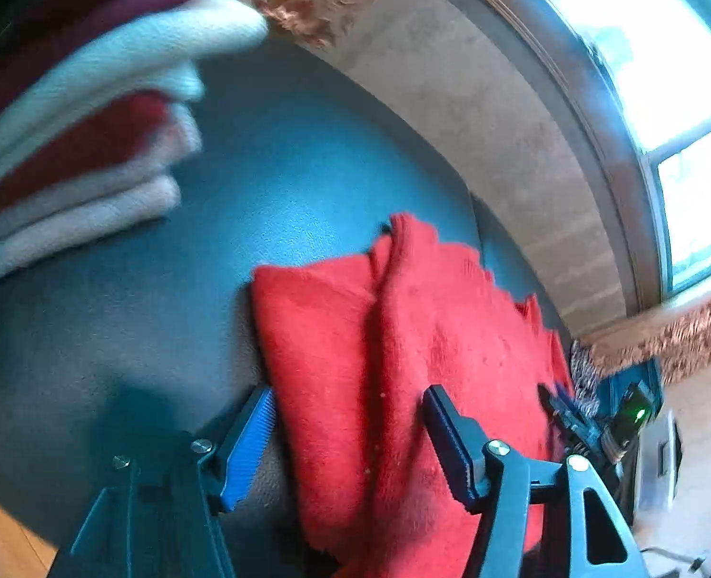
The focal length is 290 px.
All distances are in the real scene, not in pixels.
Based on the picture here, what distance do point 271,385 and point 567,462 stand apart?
4.59 inches

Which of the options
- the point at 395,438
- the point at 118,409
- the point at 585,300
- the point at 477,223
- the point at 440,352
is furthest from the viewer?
the point at 585,300

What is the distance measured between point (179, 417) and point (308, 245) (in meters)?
0.118

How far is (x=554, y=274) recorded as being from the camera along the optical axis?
2.634 ft

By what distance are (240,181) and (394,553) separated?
204mm

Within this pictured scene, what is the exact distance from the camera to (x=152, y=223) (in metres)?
0.112

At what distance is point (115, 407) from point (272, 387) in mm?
68

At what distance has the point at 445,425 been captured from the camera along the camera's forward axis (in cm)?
9.5

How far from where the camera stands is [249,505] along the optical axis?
9.1 cm

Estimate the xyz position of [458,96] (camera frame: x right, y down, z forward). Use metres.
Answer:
(0.227, -0.432, 0.522)

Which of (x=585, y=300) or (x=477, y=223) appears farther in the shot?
(x=585, y=300)

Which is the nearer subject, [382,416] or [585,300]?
[382,416]

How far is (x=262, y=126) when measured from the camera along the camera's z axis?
0.626ft

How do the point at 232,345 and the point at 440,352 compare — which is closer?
the point at 232,345

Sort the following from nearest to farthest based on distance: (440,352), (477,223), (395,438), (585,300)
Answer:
(395,438)
(440,352)
(477,223)
(585,300)

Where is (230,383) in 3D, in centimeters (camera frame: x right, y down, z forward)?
(-5.2, 3.9, 11.1)

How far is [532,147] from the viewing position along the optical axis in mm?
549

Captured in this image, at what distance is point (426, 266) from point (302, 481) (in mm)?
167

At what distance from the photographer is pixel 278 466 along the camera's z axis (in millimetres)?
108

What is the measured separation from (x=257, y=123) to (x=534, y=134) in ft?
2.100

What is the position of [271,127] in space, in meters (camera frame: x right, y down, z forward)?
(-0.064, -0.125, 0.196)

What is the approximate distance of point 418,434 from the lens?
0.375 feet

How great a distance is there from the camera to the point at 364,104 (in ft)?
1.092
